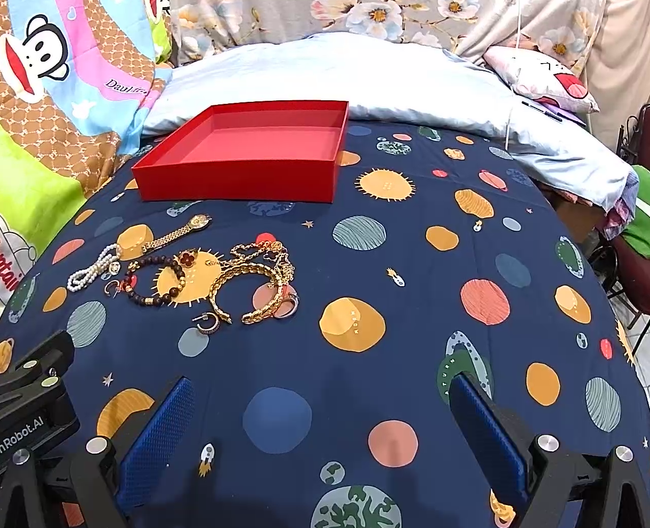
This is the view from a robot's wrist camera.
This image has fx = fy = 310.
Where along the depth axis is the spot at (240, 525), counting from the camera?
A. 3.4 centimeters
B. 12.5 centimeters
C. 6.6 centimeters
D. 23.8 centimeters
B.
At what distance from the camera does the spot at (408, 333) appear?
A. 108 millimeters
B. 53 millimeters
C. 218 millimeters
C.
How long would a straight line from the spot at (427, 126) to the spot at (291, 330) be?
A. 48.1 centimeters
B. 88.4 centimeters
A.
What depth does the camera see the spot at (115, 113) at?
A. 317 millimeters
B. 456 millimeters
B.
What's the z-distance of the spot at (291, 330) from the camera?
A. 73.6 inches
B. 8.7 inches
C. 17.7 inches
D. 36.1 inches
B.
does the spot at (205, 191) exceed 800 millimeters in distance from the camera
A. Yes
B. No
B.
